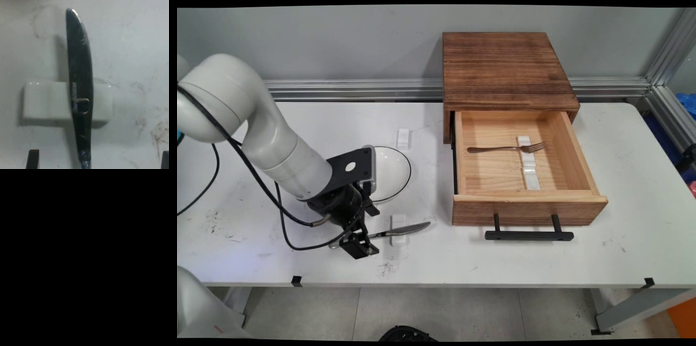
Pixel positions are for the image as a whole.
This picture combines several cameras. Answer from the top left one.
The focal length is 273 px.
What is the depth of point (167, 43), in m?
0.24
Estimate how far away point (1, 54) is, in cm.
23.4
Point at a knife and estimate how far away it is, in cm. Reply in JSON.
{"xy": [78, 67], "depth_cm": 20.9}
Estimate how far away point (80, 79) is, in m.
0.21
